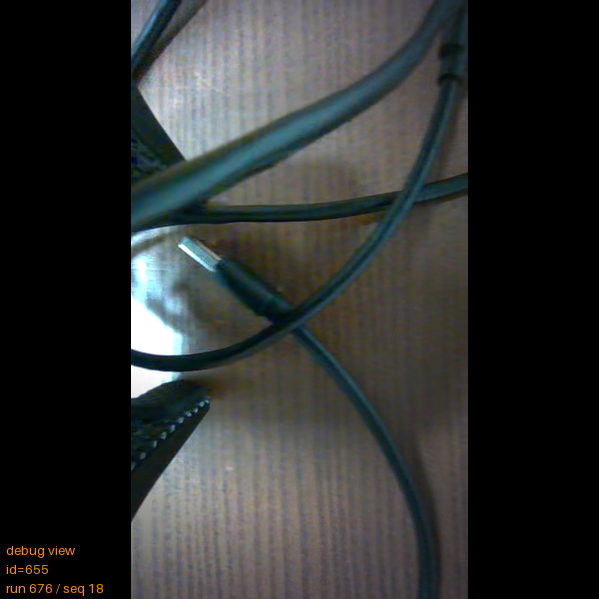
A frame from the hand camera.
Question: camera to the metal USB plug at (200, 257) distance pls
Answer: about 3.8 inches

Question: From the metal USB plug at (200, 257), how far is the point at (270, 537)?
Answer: about 3.6 inches

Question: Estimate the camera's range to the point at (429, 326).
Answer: about 3.5 inches

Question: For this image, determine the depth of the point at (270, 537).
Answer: about 3.8 inches

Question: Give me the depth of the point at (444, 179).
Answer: about 3.4 inches

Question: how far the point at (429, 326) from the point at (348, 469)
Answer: about 2.0 inches

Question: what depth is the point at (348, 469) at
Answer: about 3.6 inches

